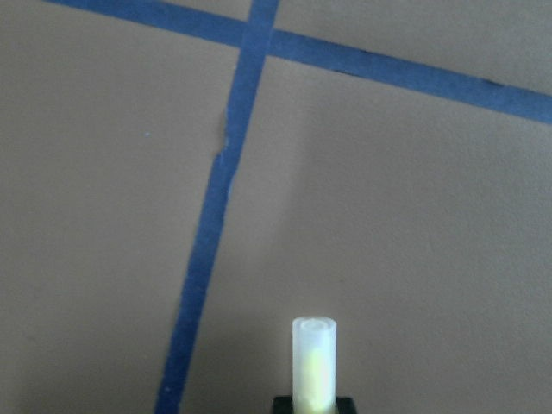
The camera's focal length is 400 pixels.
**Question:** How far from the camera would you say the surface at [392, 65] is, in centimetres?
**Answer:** 15.1 centimetres

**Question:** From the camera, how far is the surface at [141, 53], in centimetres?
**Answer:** 15.7 centimetres

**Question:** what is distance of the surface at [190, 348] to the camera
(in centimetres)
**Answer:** 16.3 centimetres

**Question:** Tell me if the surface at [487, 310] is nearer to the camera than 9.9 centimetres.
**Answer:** no

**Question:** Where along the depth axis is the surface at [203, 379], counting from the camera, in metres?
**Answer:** 0.164 metres

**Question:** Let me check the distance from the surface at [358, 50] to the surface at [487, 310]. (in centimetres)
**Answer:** 11.2 centimetres

